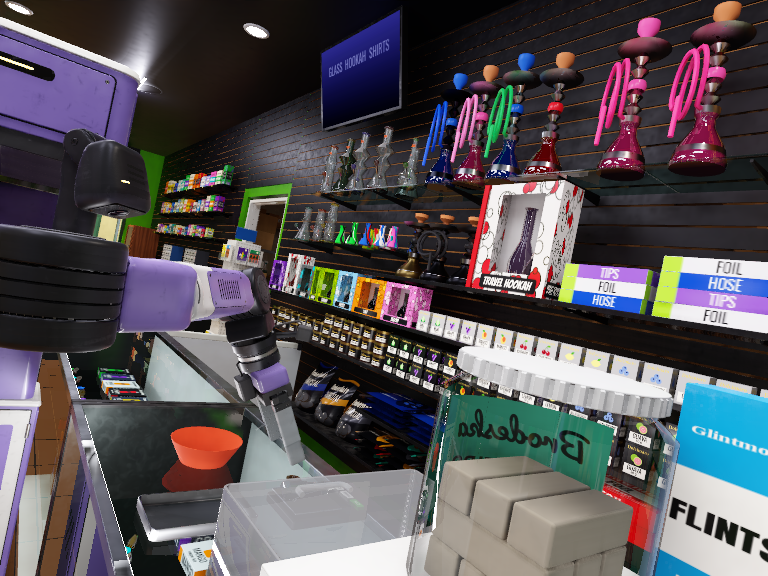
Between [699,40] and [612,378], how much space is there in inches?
61.81

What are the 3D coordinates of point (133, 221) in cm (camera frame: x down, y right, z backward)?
(-117.8, -443.6, -874.5)

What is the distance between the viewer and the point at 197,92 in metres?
4.97

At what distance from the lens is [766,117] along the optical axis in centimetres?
156.6

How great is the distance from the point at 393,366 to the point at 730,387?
138.1cm

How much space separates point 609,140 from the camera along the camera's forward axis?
6.517ft

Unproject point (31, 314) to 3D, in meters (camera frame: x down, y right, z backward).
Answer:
(0.020, -0.270, -0.378)

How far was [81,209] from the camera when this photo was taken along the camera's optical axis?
0.58 m

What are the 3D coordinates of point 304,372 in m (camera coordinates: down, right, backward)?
(0.622, -0.585, -3.635)

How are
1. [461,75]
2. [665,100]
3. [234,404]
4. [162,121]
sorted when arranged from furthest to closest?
[162,121] → [461,75] → [665,100] → [234,404]

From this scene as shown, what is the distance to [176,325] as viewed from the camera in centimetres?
50.8

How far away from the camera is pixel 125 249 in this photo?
17.08 inches

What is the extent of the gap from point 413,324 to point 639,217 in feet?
3.41

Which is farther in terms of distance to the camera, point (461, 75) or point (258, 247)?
point (258, 247)

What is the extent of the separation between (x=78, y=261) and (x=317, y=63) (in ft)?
12.31

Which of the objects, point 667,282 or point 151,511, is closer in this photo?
point 151,511

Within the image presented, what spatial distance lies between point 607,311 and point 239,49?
11.237ft

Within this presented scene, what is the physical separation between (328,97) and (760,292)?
2.89m

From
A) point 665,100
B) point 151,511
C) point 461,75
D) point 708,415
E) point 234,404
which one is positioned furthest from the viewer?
point 461,75

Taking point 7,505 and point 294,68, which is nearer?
point 7,505

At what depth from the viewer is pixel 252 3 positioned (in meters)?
3.06

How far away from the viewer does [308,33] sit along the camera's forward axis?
3.30 meters

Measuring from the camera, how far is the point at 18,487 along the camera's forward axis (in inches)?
44.94
